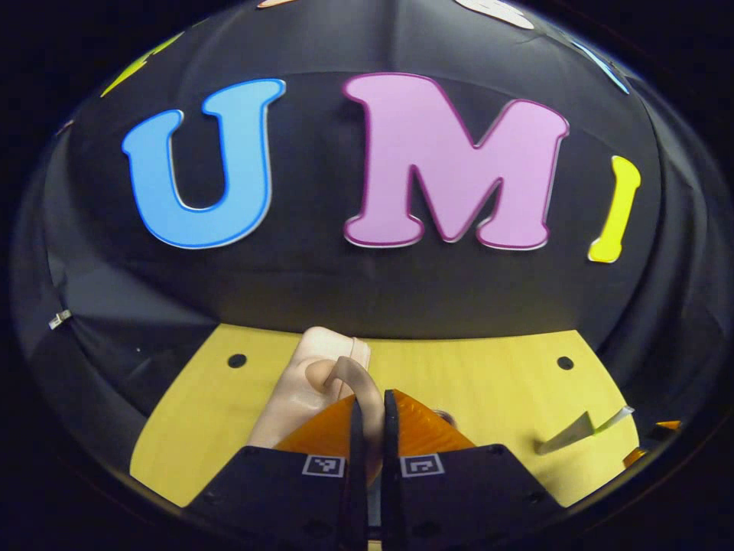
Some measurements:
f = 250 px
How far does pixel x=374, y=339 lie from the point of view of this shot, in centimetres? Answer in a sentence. In this image, the depth of pixel x=374, y=339 is roughly 60.9 centimeters.
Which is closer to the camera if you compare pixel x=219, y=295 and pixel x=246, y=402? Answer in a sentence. In the depth comparison of pixel x=219, y=295 and pixel x=246, y=402, the closer one is pixel x=246, y=402.
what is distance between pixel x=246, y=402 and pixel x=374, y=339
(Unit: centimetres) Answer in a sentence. A straight line from pixel x=246, y=402 to pixel x=374, y=339 would be 36.2 centimeters long.
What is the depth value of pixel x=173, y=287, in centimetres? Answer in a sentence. Along the camera's viewing axis, pixel x=173, y=287 is 48.1 centimeters out.
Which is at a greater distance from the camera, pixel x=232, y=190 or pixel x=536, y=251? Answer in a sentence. Comparing pixel x=232, y=190 with pixel x=536, y=251, the object at greater depth is pixel x=536, y=251.
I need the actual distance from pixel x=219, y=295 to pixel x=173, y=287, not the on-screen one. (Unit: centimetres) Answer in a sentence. Pixel x=173, y=287 lies at a distance from pixel x=219, y=295 of about 15.0 centimeters.
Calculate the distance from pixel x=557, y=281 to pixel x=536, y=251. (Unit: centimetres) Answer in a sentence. From pixel x=557, y=281 to pixel x=536, y=251 it is 11.4 centimeters.
